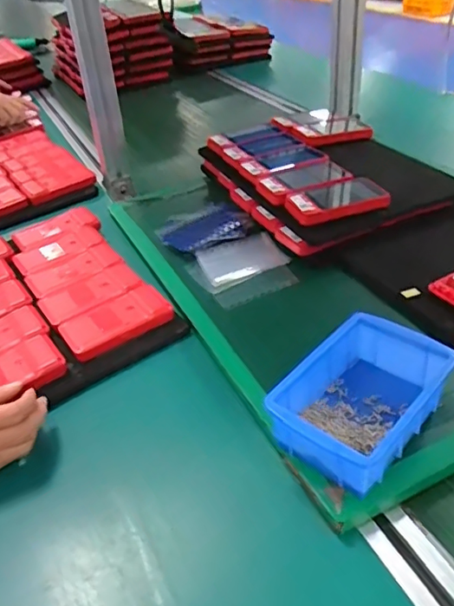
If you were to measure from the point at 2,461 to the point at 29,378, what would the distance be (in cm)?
9.8

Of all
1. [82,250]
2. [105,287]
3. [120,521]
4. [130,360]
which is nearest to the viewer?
[120,521]

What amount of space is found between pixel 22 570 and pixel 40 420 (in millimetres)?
134

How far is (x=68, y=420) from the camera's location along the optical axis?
55.4 centimetres

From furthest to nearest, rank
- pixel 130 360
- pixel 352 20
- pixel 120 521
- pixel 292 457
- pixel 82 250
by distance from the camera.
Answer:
pixel 352 20 > pixel 82 250 > pixel 130 360 > pixel 120 521 > pixel 292 457

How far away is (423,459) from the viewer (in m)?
0.455

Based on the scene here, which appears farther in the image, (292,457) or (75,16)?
(75,16)

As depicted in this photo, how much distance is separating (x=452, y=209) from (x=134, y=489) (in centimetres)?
52.6

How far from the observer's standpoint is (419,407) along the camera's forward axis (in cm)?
43.1

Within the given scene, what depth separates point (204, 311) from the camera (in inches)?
25.07

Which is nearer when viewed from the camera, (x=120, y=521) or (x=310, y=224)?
(x=120, y=521)

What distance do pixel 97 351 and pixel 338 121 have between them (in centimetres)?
68.2

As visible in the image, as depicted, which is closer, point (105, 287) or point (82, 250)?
point (105, 287)

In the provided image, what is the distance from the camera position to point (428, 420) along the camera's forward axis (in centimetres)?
48.3

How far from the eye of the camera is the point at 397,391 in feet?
1.637

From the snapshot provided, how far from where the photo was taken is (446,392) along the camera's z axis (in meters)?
0.505

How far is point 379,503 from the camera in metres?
0.434

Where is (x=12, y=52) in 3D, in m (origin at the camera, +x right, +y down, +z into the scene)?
(-0.733, -0.856, 1.823)

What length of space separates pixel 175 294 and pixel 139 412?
0.157m

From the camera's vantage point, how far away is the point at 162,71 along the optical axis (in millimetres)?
1497

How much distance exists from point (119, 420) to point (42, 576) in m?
0.152

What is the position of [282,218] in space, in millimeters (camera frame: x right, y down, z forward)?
(71, -109, 712)

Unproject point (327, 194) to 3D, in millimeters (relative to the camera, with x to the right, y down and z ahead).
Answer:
(129, -139, 708)
